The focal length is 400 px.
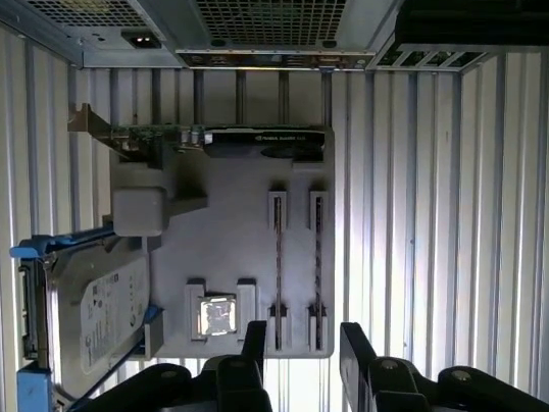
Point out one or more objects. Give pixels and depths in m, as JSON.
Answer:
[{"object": "metal bracket", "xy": [88, 121], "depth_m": 0.251}, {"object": "small square chip", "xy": [216, 315], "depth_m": 0.366}, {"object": "grey holder plate", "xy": [236, 237], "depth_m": 0.369}]

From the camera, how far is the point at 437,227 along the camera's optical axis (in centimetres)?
37.3

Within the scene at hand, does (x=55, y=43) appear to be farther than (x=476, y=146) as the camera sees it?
No

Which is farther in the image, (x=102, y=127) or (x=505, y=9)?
(x=102, y=127)

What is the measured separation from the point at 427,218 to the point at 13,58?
0.411 meters

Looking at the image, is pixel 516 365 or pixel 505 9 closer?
pixel 505 9

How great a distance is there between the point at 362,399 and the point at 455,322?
31.0 centimetres

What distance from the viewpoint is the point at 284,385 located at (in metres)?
0.384

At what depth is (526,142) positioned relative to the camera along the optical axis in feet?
1.203

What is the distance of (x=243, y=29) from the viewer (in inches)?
10.70

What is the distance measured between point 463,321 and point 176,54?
1.154 feet

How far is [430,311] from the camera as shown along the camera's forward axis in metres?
0.378

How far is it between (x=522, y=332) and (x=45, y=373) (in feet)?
1.304

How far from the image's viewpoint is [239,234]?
14.51 inches

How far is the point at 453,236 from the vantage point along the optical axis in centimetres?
37.3

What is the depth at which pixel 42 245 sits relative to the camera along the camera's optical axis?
21.9cm

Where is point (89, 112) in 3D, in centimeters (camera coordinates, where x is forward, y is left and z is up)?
(25.3, 11.7, 5.9)

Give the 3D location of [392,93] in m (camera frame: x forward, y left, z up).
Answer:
(0.366, -0.107, 0.102)
